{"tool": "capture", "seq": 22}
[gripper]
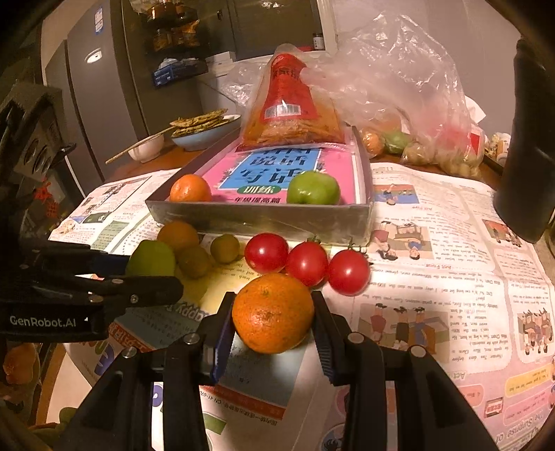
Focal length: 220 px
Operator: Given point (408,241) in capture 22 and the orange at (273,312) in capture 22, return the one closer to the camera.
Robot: The orange at (273,312) in capture 22
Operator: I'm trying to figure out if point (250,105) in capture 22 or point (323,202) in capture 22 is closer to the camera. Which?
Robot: Point (323,202) in capture 22
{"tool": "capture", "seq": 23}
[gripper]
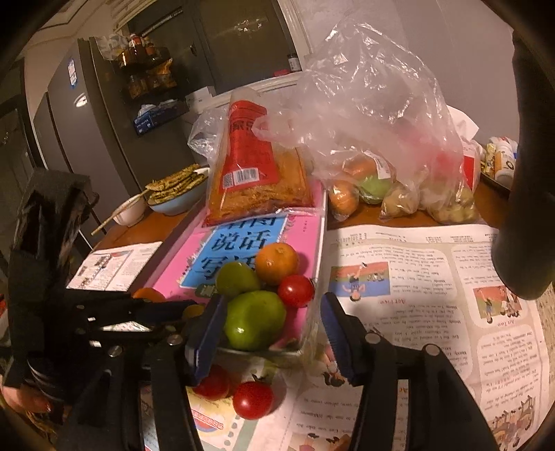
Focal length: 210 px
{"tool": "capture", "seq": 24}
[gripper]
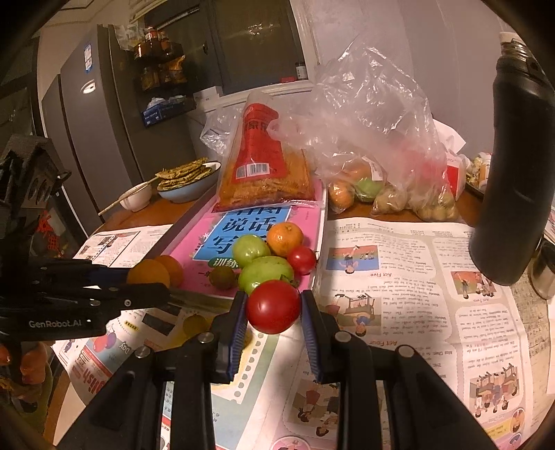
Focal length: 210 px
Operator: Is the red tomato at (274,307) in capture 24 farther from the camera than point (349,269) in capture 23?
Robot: No
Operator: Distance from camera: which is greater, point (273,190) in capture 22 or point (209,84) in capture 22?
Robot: Point (209,84) in capture 22
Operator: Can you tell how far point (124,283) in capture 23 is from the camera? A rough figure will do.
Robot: 30 cm
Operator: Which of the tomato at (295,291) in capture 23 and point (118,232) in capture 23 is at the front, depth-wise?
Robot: The tomato at (295,291) in capture 23
